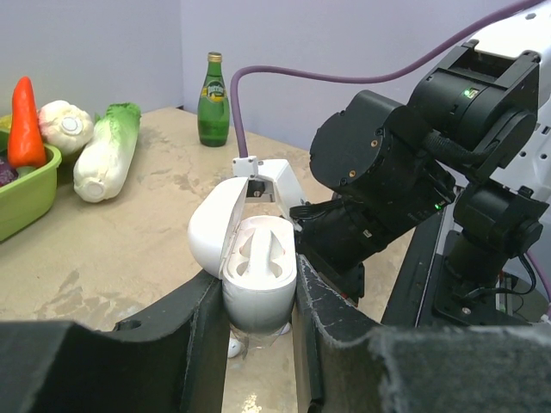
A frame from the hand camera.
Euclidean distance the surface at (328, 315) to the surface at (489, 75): 0.241 meters.
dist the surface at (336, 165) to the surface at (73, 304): 0.323 meters.
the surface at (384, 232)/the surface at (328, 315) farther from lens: The surface at (384, 232).
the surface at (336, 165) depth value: 0.213 meters.
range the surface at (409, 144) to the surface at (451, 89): 0.064 meters.
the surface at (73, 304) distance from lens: 0.358 meters.
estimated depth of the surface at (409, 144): 0.220 meters.
